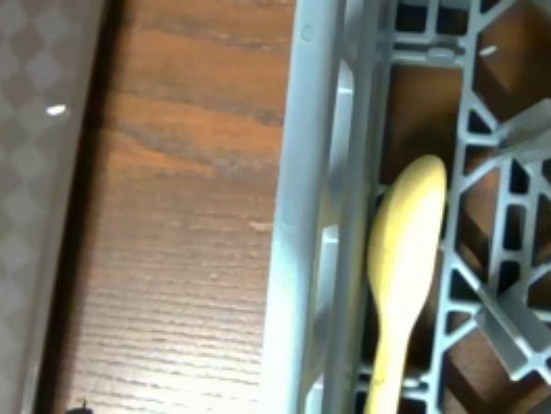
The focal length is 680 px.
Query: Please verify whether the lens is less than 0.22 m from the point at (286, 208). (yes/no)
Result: Yes
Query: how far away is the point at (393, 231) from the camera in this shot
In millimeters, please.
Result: 208 mm
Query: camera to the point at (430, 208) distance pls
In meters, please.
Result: 0.204 m
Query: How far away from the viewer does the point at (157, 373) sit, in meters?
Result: 0.260 m
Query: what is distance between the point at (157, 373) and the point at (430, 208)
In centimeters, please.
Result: 12.5 cm
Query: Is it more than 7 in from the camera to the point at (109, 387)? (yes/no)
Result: Yes
